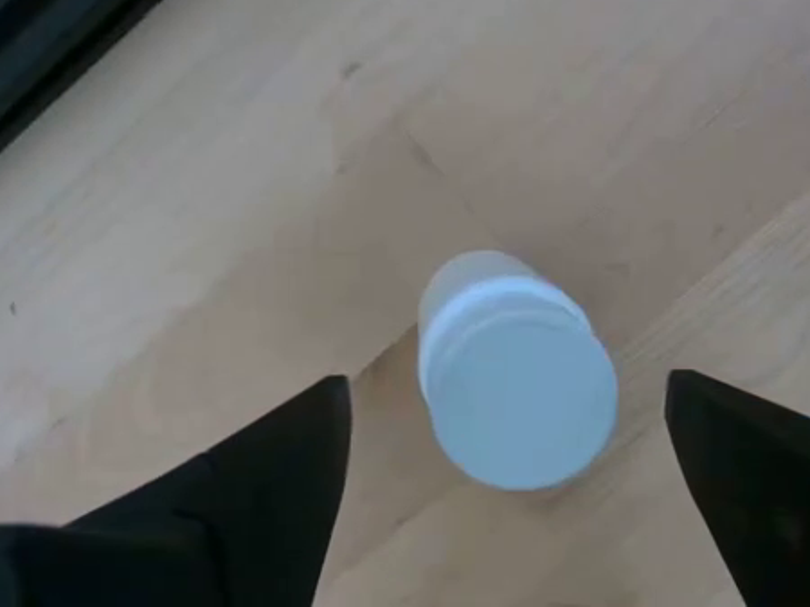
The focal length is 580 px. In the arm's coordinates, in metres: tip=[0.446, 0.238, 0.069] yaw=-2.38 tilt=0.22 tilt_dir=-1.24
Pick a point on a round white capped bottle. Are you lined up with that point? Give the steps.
Round white capped bottle: at (513, 377)
Where the gripper would land: (501, 385)
Offset right in the image ≈ 0.002 m
Offset up in the image ≈ 0.001 m
Image right, in the arm's axes = (cos(yaw), sin(yaw)) = (cos(-2.38), sin(-2.38)) = (-0.724, -0.690)
Image up, in the arm's axes = (-sin(yaw), cos(yaw)) = (0.690, -0.724)
Move = offset right × image right + offset up × image up = 0.002 × (-0.724, -0.690) + 0.001 × (0.690, -0.724) = (-0.001, -0.002) m
Goal = tip + move = (0.446, 0.238) + (-0.001, -0.002) = (0.445, 0.236) m
Length of the move = √((-0.001)² + (-0.002)²) = 0.002 m
Lined up (within 0.02 m)? 0.002 < 0.02, so yes
